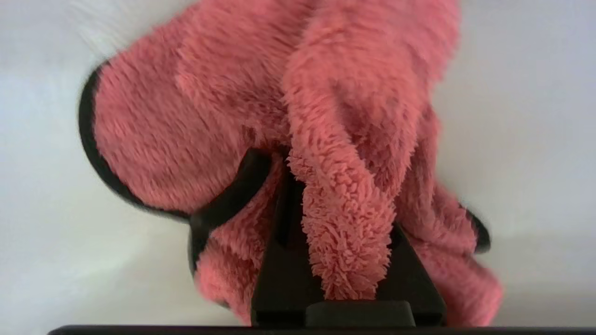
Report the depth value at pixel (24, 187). 14.5 centimetres.
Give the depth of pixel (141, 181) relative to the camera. 13.4 centimetres.
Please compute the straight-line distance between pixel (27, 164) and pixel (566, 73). 23.8 centimetres.
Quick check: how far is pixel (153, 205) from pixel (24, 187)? 6.8 centimetres.
